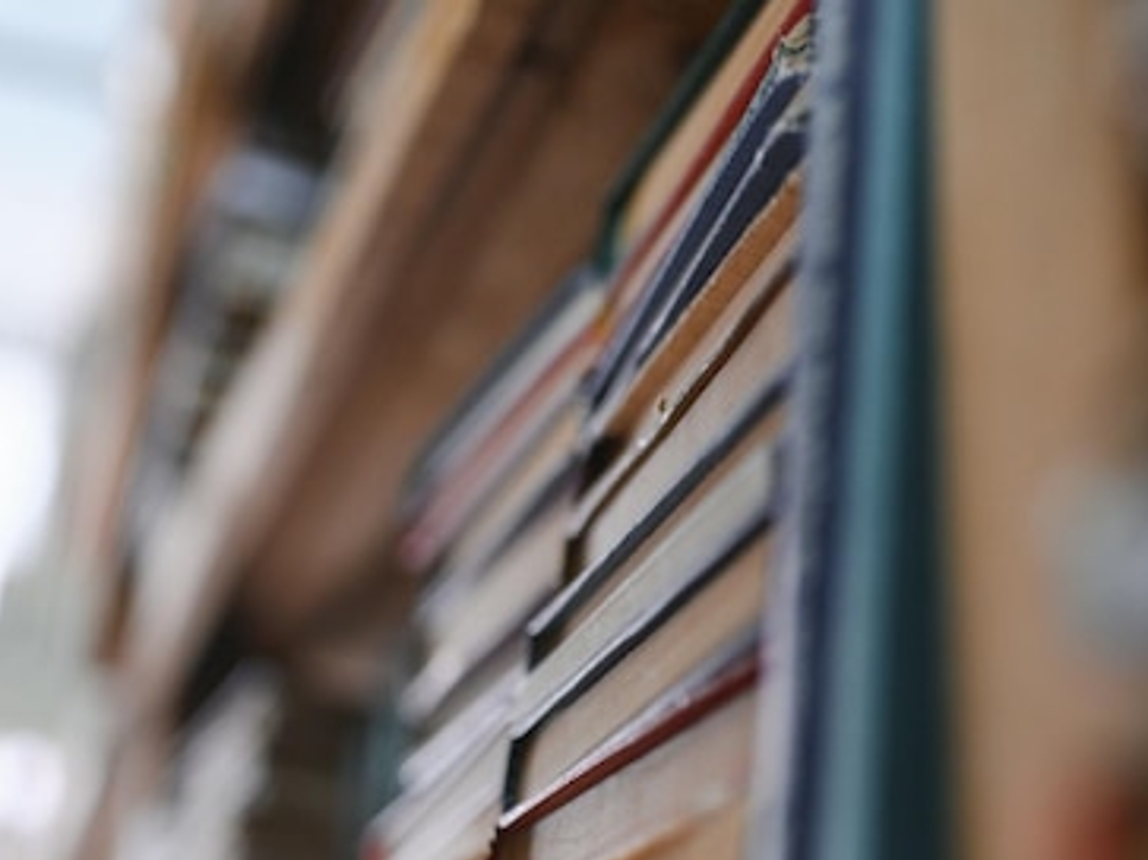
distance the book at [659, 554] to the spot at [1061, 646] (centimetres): 27
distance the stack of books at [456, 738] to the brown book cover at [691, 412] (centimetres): 30
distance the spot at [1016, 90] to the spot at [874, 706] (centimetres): 16
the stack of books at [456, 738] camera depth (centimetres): 115
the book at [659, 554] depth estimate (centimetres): 87
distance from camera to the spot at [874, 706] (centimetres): 66
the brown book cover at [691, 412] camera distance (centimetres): 89
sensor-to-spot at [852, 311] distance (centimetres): 71
